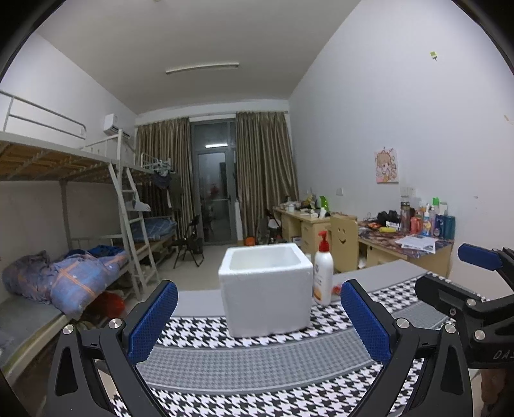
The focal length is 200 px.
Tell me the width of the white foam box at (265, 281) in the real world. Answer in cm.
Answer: 17 cm
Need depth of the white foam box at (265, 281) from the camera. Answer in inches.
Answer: 14 in
